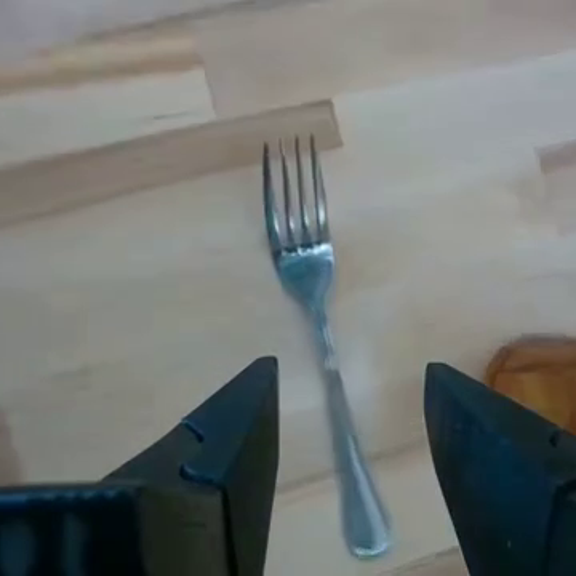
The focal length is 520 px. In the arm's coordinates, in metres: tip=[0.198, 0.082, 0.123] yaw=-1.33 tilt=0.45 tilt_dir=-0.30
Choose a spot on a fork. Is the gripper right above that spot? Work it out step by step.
Fork: pixel (311, 304)
Where the gripper would land: (267, 344)
Error right in the picture ≈ 0.020 m
Error up in the picture ≈ 0.018 m
Picture right, in the arm's axes = (cos(yaw), sin(yaw)) = (cos(-1.33), sin(-1.33)) = (0.238, -0.971)
Picture up, in the arm's axes = (-sin(yaw), cos(yaw)) = (0.971, 0.238)
Move = error right × picture right + error up × picture up = 0.020 × (0.238, -0.971) + 0.018 × (0.971, 0.238) = (0.022, -0.015) m
Goal = tip + move = (0.198, 0.082) + (0.022, -0.015) = (0.220, 0.067) m
Distance to move = √(0.022² + (-0.015)²) = 0.027 m
Lined up (within 0.02 m)? 0.027 ≥ 0.02, so no
